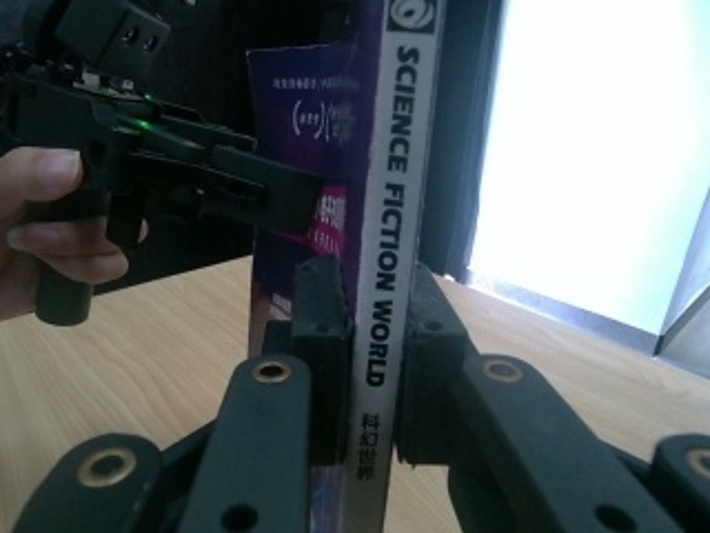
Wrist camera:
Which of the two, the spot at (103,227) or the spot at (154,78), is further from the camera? spot at (154,78)
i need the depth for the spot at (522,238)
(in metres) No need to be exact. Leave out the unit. 1.9
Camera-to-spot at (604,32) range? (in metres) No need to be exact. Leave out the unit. 1.5
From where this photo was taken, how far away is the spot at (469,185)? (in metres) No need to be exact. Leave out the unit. 1.9
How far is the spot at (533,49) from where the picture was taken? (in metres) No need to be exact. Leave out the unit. 1.7
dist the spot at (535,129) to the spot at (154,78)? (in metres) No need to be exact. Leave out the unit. 1.3
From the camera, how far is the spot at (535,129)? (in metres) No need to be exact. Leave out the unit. 1.8
